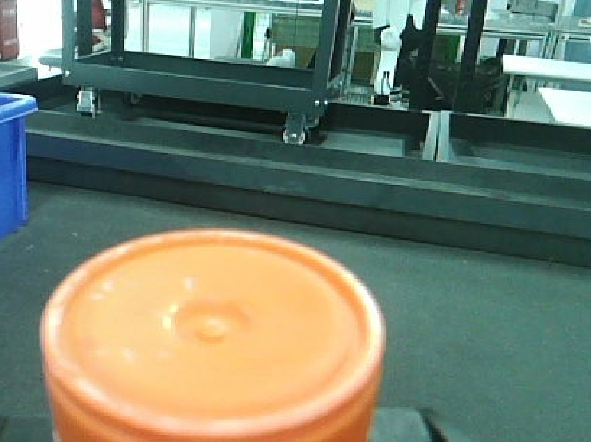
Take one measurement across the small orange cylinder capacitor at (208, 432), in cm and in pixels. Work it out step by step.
Real size ≈ 4.1 cm
Endpoints: (52, 432), (370, 432)
Size in the image = 370 - 52 = 318 px
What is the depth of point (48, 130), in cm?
120.5
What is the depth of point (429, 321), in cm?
78.8
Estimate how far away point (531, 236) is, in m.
0.939
